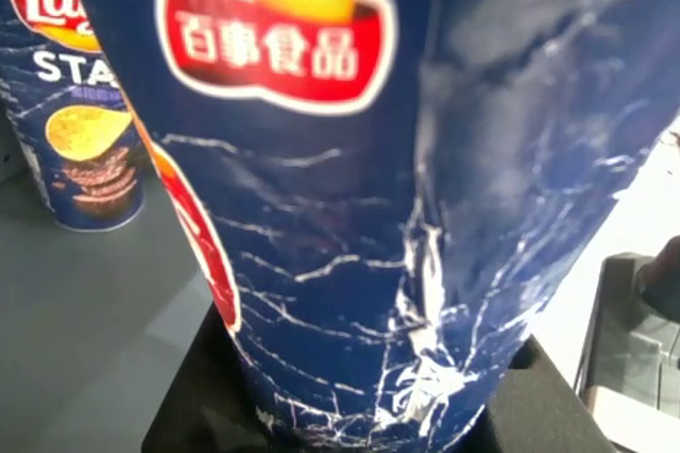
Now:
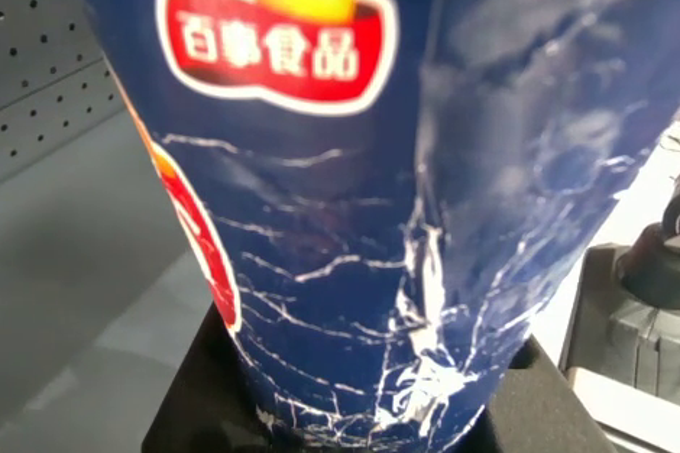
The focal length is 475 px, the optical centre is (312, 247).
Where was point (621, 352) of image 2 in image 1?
[642, 370]
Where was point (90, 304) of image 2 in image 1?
[93, 331]
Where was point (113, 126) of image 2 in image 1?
hidden
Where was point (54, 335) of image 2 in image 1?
[54, 366]
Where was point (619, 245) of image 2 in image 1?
[639, 255]
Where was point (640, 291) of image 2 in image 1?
[661, 305]
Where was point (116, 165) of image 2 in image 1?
hidden
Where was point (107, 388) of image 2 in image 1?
[114, 429]
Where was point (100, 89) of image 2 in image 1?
hidden
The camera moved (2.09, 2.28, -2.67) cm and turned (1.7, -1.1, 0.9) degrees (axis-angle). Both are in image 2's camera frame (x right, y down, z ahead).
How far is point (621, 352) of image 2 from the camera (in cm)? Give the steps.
Same point in image 1: (642, 370)
Lens distortion: small
With the camera's turn undone = (642, 370) rotated by (-1.7, 1.1, -0.9) degrees = (661, 382)
Disparity in x = 661 - 621 = 40 px
Pixels from centre = 661 - 312 = 349 px
Depth = (focal length * move right - pixels from centre * move ahead) / disparity = (475 * 2.09 - 349 * (-2.67)) / 40 = (992.75 - (-931.83)) / 40 = 1924.58 / 40 = 48.1 cm
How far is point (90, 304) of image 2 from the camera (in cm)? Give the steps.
Same point in image 1: (93, 331)
Lens distortion: small
With the camera's turn undone = (93, 331) rotated by (-1.7, 1.1, -0.9) degrees = (104, 348)
Disparity in y = 348 - 304 = 44 px
Pixels from centre = 348 - 247 = 101 px
Depth = (focal length * move down - pixels from centre * move ahead) / disparity = (475 * 2.28 - 101 * (-2.67)) / 44 = (1083 - (-269.67)) / 44 = 1352.67 / 44 = 30.7 cm
